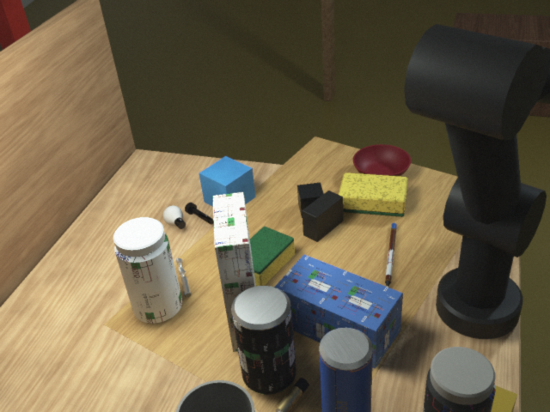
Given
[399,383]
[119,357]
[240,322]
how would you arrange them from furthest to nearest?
[119,357] → [399,383] → [240,322]

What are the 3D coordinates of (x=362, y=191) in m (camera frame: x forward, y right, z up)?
(0.991, 0.138, 0.022)

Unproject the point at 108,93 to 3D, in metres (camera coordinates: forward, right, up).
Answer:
(1.109, -0.294, 0.200)

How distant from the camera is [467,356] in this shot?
59.5 centimetres

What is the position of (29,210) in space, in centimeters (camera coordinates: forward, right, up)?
(94.1, -36.9, -0.7)

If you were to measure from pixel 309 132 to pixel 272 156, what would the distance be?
24.2 centimetres

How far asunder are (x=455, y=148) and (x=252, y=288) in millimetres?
273

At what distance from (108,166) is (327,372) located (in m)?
0.672

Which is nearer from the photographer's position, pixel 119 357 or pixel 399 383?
pixel 399 383

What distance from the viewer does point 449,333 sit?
0.793 metres

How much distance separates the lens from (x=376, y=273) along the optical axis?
34.98 inches

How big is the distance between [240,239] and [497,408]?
328mm

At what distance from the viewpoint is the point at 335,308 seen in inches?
29.45

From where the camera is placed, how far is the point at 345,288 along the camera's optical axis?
77.3cm

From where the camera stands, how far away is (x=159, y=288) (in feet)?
2.637

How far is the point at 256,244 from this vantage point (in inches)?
35.72

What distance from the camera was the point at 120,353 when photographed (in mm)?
807

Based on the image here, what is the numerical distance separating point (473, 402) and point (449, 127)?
0.818ft

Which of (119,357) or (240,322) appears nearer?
(240,322)

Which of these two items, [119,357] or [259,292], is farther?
[119,357]

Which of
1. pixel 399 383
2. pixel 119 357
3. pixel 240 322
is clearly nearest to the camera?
pixel 240 322

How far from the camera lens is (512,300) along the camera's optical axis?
78.2 centimetres

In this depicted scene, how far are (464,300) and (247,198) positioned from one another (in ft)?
1.314
